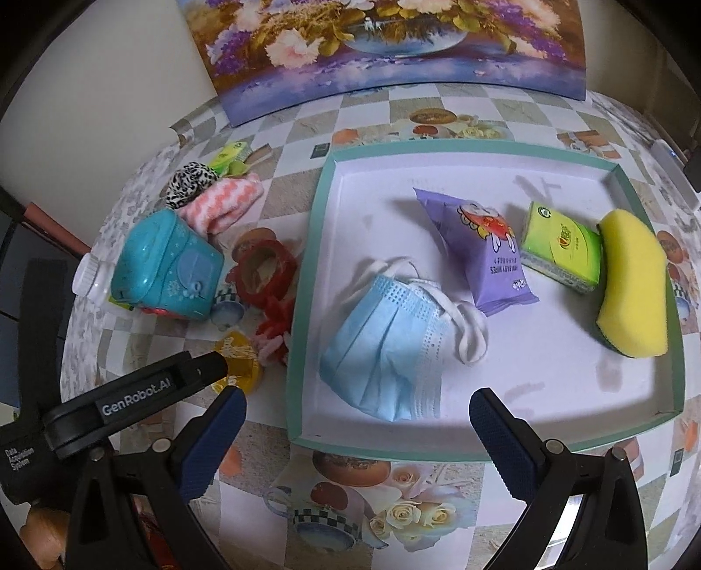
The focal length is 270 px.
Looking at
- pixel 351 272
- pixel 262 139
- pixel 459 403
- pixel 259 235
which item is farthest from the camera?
pixel 262 139

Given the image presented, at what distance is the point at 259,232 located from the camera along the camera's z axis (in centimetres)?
24.4

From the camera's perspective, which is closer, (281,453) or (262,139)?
(281,453)

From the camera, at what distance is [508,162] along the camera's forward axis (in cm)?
18.7

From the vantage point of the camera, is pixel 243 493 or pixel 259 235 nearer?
pixel 243 493

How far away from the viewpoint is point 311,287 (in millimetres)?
182

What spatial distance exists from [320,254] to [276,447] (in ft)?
0.49

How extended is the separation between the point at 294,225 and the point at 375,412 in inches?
6.83

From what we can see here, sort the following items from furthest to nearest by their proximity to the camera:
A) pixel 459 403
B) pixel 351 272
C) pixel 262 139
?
pixel 262 139 → pixel 351 272 → pixel 459 403

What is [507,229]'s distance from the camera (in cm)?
14.6

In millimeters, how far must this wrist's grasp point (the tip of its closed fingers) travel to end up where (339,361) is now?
25

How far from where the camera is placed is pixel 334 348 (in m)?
0.15

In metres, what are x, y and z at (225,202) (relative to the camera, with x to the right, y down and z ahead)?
(-0.120, -0.098, 0.214)

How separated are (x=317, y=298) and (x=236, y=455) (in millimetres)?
142

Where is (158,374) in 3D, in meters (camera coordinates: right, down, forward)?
(-0.091, 0.031, 0.098)

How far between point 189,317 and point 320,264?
130mm

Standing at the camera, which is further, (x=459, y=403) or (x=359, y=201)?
(x=359, y=201)

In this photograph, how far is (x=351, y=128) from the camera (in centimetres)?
26.3

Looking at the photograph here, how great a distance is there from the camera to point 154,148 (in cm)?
46.7

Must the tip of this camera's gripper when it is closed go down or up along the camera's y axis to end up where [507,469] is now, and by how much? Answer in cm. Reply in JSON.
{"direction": "down", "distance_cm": 1.8}

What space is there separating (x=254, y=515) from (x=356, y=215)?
261mm

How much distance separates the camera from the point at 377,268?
0.17 metres

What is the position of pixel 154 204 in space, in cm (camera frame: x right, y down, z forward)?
(-35.6, -18.5, 35.4)

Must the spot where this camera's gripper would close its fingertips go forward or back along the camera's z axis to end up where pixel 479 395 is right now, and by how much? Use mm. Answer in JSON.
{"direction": "back", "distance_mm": 33}

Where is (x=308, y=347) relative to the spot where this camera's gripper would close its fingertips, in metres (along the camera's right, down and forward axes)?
(-0.032, -0.010, 0.048)

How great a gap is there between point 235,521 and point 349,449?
14.0cm

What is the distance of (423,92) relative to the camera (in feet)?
0.86
